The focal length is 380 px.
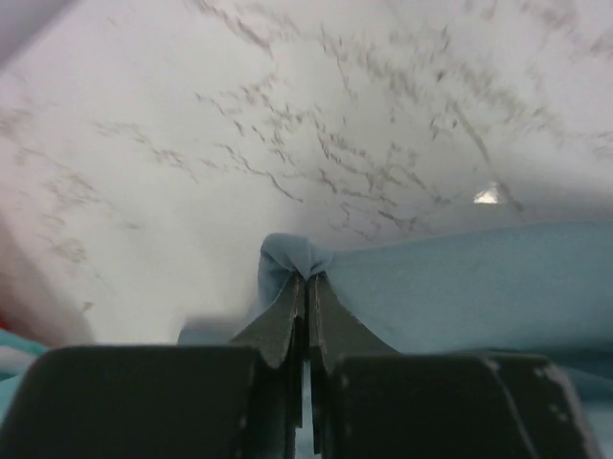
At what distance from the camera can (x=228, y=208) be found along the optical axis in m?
0.255

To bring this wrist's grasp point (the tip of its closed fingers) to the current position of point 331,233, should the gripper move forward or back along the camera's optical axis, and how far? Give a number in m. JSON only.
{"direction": "forward", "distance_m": 0.098}

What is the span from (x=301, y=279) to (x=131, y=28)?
0.724 ft

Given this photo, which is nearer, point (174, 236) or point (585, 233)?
point (585, 233)

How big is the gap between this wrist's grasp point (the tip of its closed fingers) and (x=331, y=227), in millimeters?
101

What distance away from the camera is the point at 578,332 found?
0.723 ft

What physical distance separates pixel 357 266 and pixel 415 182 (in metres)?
0.064

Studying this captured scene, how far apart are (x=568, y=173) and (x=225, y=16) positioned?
0.231m

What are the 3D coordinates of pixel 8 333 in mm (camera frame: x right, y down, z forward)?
(-209, 70, 255)

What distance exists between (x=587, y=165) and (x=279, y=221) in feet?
0.623

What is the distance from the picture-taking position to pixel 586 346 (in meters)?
0.221

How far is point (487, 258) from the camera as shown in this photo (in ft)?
0.716

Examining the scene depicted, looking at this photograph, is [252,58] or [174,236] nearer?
[252,58]

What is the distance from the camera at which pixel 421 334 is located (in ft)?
0.767

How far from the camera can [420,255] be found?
0.224m

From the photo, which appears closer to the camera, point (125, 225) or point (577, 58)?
point (577, 58)

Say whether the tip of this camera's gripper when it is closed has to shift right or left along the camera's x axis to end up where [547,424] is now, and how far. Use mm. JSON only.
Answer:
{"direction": "right", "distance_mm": 20}

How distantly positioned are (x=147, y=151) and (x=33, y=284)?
0.472ft

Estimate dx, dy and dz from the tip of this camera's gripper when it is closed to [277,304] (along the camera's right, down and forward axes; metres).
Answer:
(-0.008, 0.002, -0.044)

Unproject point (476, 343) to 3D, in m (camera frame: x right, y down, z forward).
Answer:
(0.102, 0.070, 0.230)

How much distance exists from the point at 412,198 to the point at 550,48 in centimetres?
11.4

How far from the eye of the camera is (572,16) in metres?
0.208

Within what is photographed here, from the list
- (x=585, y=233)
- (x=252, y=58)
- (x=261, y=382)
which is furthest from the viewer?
(x=252, y=58)

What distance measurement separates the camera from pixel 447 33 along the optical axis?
8.59 inches

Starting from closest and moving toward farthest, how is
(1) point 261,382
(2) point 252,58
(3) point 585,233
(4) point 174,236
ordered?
(1) point 261,382 < (3) point 585,233 < (2) point 252,58 < (4) point 174,236

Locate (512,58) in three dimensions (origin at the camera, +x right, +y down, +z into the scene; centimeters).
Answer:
(11.6, -10.0, 21.5)

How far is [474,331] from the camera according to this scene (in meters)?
0.229
